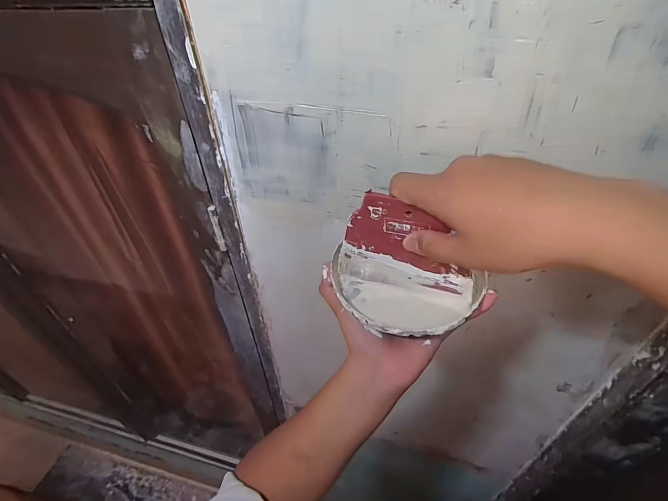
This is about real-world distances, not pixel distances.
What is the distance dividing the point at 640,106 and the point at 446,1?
7.56 inches

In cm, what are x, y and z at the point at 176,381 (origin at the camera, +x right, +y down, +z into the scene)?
(-80.1, 66.5, 172.5)

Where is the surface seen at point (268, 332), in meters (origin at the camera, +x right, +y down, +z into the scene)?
(-0.133, 0.165, 0.687)

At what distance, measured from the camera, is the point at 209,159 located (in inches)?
17.84

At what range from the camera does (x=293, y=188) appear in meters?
0.45

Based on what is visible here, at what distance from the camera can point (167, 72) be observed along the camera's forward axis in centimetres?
39.9

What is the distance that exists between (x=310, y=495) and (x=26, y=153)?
1036 mm

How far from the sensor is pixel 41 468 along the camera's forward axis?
165.7 centimetres

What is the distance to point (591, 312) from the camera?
443mm

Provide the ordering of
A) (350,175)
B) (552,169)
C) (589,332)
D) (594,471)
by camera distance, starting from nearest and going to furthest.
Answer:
(552,169) < (350,175) < (589,332) < (594,471)

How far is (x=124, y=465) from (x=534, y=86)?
2237 millimetres

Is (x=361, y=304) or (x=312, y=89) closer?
(x=361, y=304)

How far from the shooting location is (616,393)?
1.633 feet

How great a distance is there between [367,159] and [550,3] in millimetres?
203

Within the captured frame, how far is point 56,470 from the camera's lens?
1.67 metres

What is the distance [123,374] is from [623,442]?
1796mm

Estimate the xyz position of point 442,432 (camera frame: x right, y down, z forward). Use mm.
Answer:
(257, 430, 803)

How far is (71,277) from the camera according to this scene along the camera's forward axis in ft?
3.87

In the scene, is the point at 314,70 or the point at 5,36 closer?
the point at 314,70

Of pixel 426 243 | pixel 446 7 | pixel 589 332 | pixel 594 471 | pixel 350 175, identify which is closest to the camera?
pixel 426 243

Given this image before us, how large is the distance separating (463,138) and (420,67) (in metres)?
0.08

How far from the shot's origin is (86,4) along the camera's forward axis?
37.0 cm

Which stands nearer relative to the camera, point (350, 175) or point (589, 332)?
point (350, 175)
